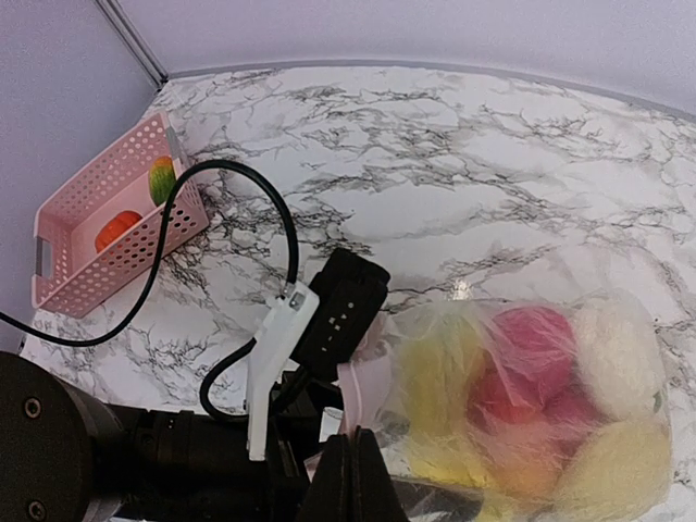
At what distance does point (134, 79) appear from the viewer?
701 mm

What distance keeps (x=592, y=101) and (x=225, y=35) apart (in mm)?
638

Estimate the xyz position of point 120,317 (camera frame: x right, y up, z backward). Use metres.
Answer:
(-0.303, -0.081, -0.452)

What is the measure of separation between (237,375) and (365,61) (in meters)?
0.50

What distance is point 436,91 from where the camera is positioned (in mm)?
488

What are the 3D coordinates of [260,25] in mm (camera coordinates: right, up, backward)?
(-141, 410, -566)

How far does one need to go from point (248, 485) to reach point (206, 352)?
29.6 centimetres

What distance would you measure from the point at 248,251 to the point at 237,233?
1.32 inches

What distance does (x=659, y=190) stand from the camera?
1.128 feet

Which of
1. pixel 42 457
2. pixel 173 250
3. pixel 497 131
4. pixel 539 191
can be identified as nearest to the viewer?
pixel 42 457

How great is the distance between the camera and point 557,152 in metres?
0.40

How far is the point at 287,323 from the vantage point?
14.2cm

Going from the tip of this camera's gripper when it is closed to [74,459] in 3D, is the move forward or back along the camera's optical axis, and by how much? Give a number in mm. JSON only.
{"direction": "back", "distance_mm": 31}

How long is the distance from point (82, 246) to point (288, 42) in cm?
50.5

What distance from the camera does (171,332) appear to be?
422mm

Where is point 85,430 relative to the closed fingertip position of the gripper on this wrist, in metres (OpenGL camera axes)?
(-0.063, 0.010, 0.025)

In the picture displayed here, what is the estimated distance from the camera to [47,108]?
521mm

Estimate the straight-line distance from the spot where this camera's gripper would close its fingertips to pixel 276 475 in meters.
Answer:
0.05

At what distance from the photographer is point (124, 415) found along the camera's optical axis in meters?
0.13

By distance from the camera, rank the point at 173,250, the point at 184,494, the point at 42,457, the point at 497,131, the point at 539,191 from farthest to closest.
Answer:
the point at 173,250, the point at 497,131, the point at 539,191, the point at 184,494, the point at 42,457

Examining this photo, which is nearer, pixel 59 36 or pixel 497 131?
pixel 497 131

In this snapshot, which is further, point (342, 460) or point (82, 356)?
point (82, 356)

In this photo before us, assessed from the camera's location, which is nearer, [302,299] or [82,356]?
[302,299]

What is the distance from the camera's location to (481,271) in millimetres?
365

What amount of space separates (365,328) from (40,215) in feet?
2.04

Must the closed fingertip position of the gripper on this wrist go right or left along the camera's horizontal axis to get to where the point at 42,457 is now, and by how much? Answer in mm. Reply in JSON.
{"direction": "left", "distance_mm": 73}

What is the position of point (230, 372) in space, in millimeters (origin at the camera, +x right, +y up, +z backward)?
(-119, -124, -382)
